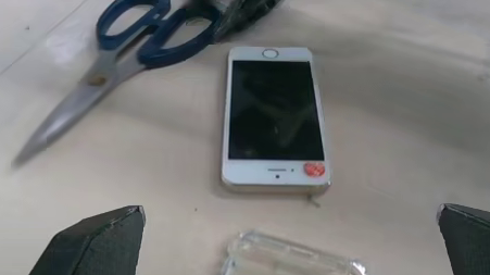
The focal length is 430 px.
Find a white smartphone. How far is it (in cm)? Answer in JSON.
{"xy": [273, 150], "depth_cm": 22.1}
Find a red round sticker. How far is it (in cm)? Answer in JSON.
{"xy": [312, 167], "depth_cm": 21.3}
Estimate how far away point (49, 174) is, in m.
0.215
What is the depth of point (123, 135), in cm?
23.3
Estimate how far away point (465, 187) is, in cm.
21.0
